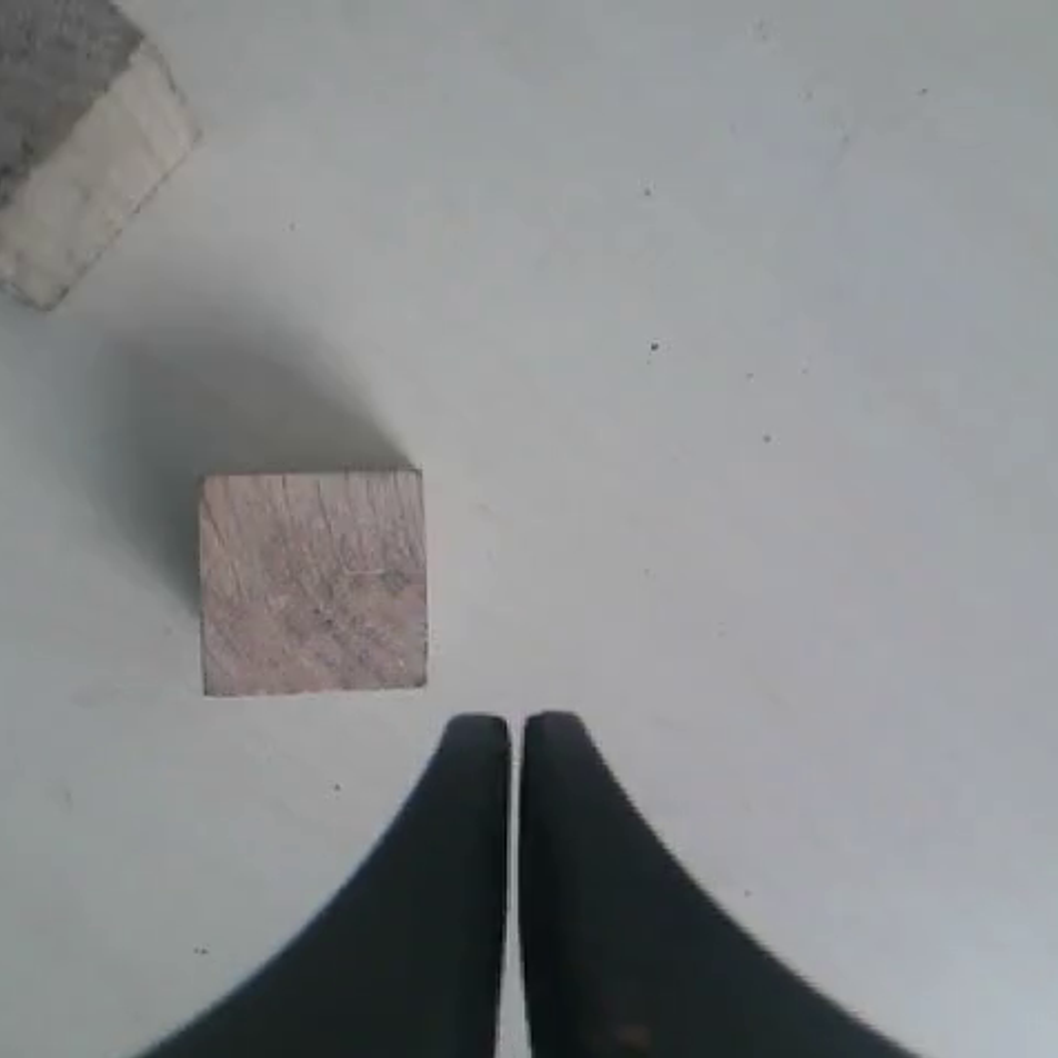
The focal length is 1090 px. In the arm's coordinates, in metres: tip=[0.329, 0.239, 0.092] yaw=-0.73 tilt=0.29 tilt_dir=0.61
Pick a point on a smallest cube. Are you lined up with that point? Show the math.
Smallest cube: pixel (316, 579)
Going straight down, the gripper lands at: (461, 600)
Offset right in the image ≈ -0.027 m
Offset up in the image ≈ 0.011 m
Image right, in the arm's axes = (cos(yaw), sin(yaw)) = (cos(-0.73), sin(-0.73)) = (0.745, -0.667)
Image up, in the arm's axes = (-sin(yaw), cos(yaw)) = (0.667, 0.745)
Move = offset right · image right + offset up · image up = -0.027 · (0.745, -0.667) + 0.011 · (0.667, 0.745) = (-0.013, 0.026) m
Target = tip + move = (0.329, 0.239) + (-0.013, 0.026) = (0.316, 0.265) m
Length of the move = √((-0.013)² + 0.026²) = 0.029 m
Lined up (within 0.02 m)? 0.029 ≥ 0.02, so no
